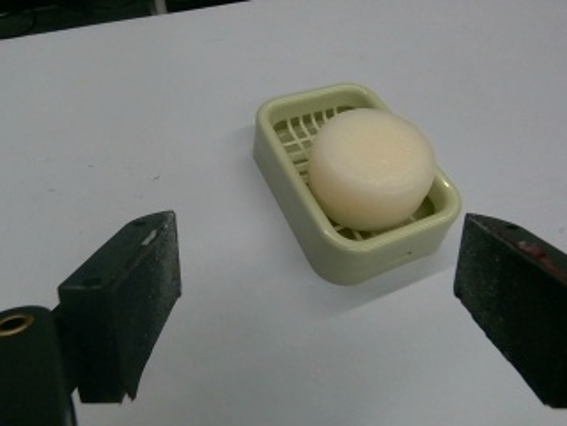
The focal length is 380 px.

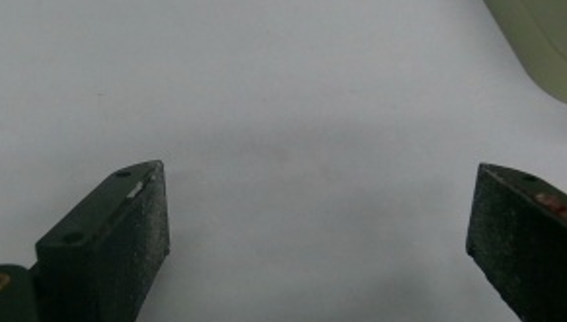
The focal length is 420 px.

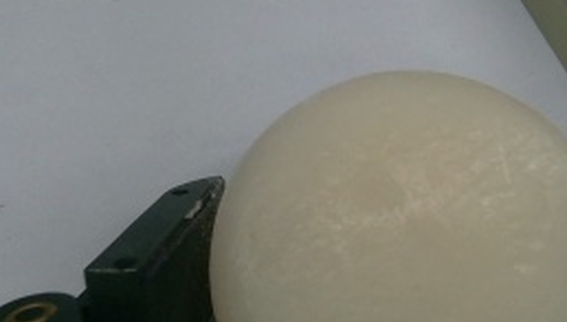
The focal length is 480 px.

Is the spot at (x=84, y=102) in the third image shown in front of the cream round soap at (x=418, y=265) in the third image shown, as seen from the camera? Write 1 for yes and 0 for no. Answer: 0
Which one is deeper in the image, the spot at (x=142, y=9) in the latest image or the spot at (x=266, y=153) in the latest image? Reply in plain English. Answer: Ranking the spot at (x=266, y=153) in the latest image and the spot at (x=142, y=9) in the latest image by depth, the farther comes out as the spot at (x=142, y=9) in the latest image.
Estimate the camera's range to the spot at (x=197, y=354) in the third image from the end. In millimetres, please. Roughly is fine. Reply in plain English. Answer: The spot at (x=197, y=354) in the third image from the end lies at roughly 183 millimeters from the camera.
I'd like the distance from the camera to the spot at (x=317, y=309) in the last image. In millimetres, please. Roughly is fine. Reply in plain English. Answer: The z-distance from the camera to the spot at (x=317, y=309) in the last image is 62 millimeters.
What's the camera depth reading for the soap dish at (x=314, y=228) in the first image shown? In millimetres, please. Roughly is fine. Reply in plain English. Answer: The distance from the camera to the soap dish at (x=314, y=228) in the first image shown is 196 millimeters.
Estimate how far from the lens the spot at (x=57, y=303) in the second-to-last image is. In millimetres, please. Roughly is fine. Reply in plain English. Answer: The camera's distance to the spot at (x=57, y=303) in the second-to-last image comes out to 63 millimeters.
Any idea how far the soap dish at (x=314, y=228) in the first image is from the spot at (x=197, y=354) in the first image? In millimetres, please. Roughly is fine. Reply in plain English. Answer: The actual distance between the soap dish at (x=314, y=228) in the first image and the spot at (x=197, y=354) in the first image is close to 84 millimeters.
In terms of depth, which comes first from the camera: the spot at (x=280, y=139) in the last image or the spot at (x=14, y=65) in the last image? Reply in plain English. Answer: The nearer to the camera, of the spot at (x=280, y=139) in the last image and the spot at (x=14, y=65) in the last image, is the spot at (x=280, y=139) in the last image.
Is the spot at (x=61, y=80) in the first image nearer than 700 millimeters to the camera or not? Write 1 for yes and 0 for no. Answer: 1
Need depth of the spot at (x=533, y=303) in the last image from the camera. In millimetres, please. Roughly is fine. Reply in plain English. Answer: The spot at (x=533, y=303) in the last image lies at roughly 58 millimeters from the camera.
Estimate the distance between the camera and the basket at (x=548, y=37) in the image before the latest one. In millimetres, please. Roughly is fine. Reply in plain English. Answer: The basket at (x=548, y=37) in the image before the latest one sits 144 millimeters from the camera.
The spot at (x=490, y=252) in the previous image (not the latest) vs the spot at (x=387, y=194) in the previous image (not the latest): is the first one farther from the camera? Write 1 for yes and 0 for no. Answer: 0
